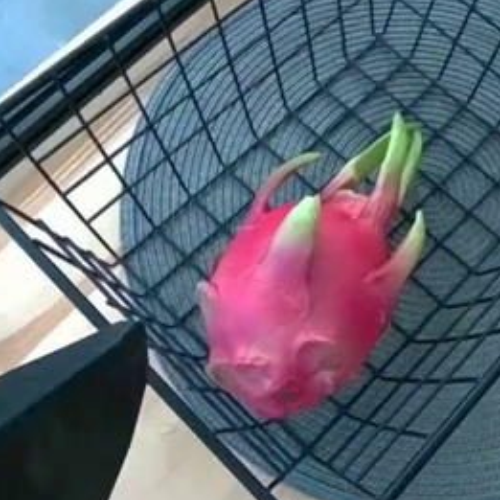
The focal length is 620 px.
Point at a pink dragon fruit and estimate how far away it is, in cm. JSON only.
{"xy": [297, 297], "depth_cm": 27.6}
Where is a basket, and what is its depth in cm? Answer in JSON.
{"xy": [144, 205], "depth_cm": 38.1}
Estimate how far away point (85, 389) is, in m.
0.083
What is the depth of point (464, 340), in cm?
32.9
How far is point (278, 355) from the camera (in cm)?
27.2
